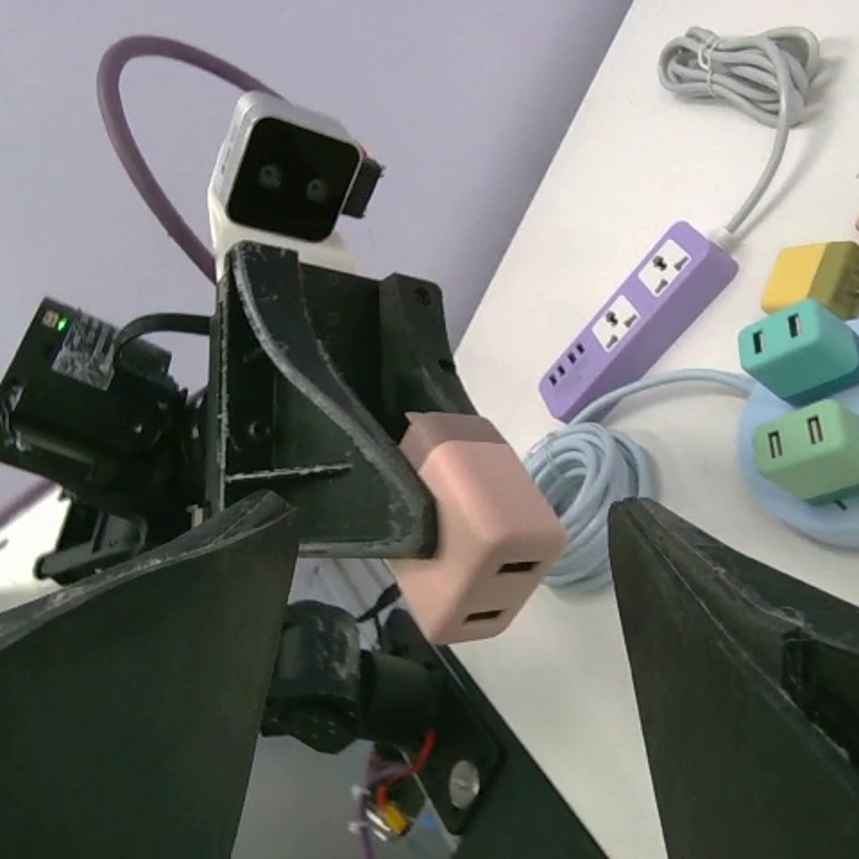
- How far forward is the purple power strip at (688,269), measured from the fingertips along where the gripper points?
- 28.3 cm along the approach axis.
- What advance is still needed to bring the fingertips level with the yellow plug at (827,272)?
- Around 21.6 cm forward.
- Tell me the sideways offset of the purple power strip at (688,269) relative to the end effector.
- Close to 14.6 cm to the right.
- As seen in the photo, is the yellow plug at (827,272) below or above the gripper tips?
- The yellow plug at (827,272) appears above the gripper tips in the photo.
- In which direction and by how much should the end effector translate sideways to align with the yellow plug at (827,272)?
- 19.4 cm to the right or so.
